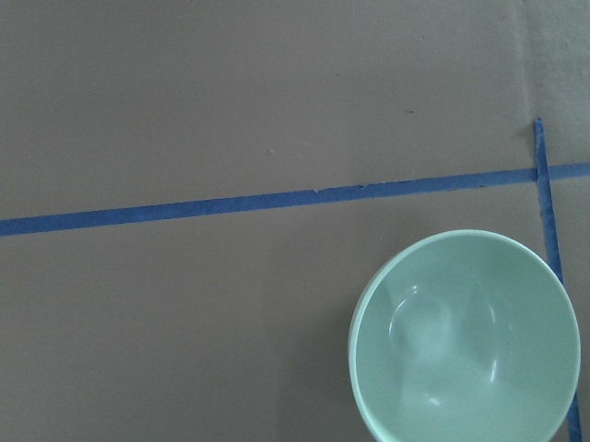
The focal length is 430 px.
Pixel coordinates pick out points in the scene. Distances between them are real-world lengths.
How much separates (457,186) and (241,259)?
158 mm

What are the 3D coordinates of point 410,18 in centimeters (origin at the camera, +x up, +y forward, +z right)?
(14.4, 30.1, 8.1)

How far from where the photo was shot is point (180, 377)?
271 millimetres

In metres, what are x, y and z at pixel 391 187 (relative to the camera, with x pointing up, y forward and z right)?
(0.025, 0.294, 0.066)

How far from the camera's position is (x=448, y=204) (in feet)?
0.978

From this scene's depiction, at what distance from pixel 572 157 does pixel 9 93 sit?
383 mm

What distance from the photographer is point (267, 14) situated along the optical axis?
0.289 metres

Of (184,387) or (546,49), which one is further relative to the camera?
(546,49)

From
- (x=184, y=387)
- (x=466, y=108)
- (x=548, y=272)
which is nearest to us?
(x=548, y=272)

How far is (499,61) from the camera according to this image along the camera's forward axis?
308 millimetres

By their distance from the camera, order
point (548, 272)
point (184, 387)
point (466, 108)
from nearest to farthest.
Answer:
point (548, 272)
point (184, 387)
point (466, 108)

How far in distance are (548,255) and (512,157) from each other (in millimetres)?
74

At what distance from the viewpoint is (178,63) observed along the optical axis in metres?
0.280

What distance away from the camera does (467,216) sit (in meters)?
0.299

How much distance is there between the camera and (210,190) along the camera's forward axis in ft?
0.915

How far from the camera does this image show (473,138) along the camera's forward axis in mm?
302

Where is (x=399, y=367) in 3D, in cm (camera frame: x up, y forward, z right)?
(-9.6, 28.4, 6.9)

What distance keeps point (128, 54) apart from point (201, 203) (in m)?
0.107

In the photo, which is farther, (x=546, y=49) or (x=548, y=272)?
(x=546, y=49)

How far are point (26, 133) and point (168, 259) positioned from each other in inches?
4.64

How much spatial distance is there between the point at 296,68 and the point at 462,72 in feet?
0.389

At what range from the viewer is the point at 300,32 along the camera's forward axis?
291 mm

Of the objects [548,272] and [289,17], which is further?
[289,17]
